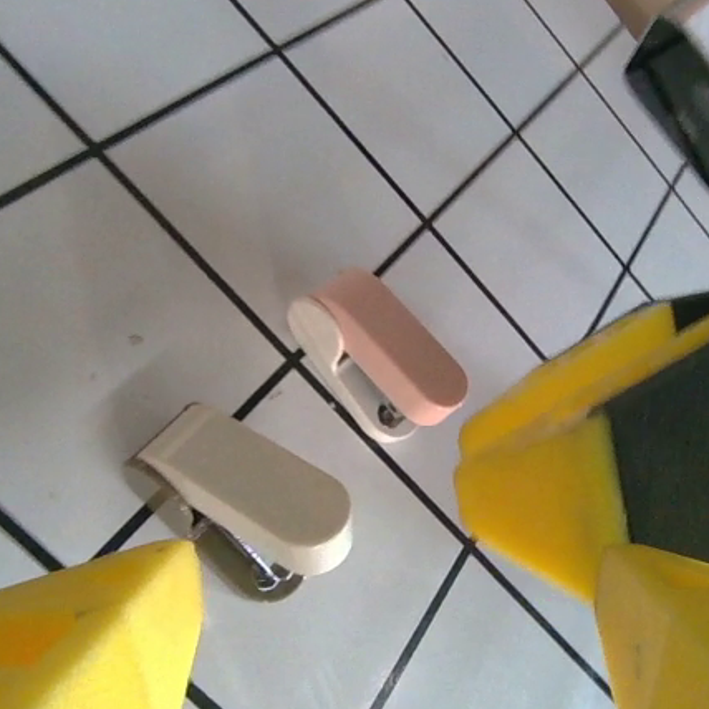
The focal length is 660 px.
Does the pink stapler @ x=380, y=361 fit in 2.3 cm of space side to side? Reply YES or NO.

NO

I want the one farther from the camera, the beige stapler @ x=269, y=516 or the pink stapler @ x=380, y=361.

The pink stapler

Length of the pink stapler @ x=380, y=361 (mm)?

60 mm

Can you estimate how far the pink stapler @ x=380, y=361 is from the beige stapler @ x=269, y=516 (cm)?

7.0 cm

